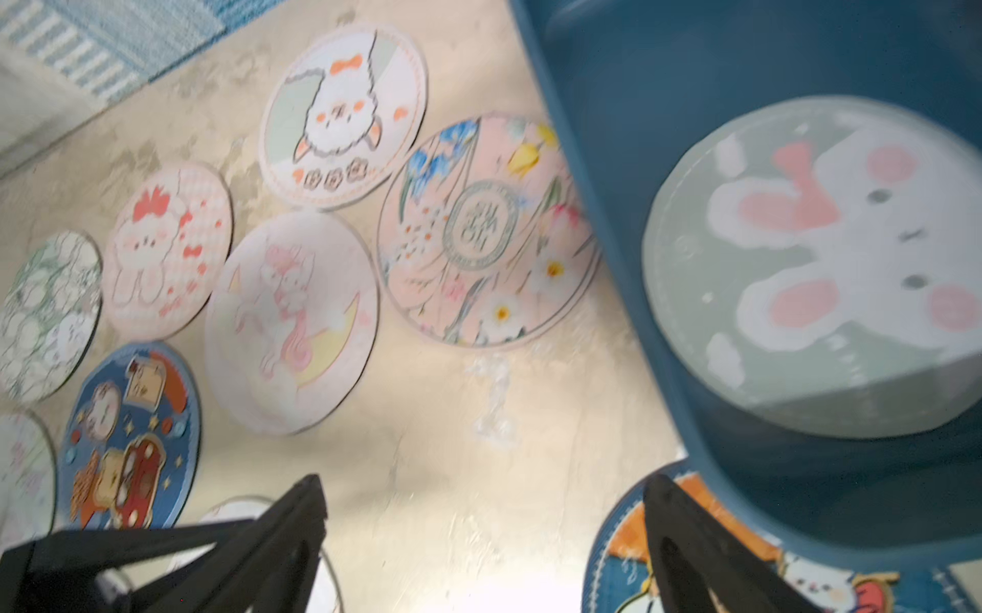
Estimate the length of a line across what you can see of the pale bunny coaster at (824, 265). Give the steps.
Real size ≈ 18.5 cm
Opposite edges: (811, 96), (811, 432)
Size in the image = 432 - 96 = 336 px
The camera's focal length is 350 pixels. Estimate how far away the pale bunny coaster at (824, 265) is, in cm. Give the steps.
Depth = focal length × real size / size in the image = 350 × 18.5 / 336 = 19.3 cm
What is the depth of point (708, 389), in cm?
20.0
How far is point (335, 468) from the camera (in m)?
0.260
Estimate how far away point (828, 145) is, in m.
0.202
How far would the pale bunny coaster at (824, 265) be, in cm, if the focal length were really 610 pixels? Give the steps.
Depth = focal length × real size / size in the image = 610 × 18.5 / 336 = 33.6 cm
